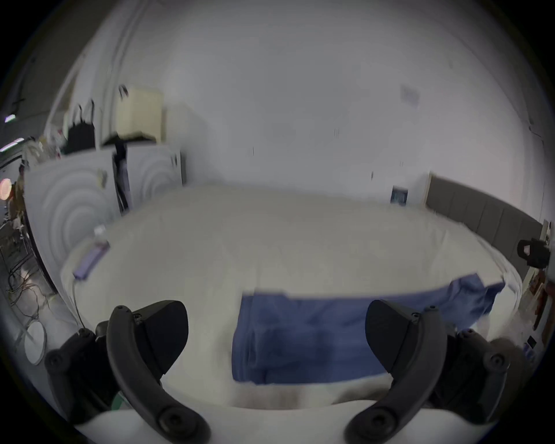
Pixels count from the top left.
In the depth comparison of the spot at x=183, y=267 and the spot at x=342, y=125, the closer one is the spot at x=183, y=267.
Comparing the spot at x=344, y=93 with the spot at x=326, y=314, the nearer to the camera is the spot at x=326, y=314.
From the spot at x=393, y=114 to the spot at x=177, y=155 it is 179.9 centimetres.
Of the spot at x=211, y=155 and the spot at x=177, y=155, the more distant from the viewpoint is the spot at x=211, y=155.
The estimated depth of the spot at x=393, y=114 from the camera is 93.7 centimetres.
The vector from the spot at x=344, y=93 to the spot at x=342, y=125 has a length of 28.0 centimetres.
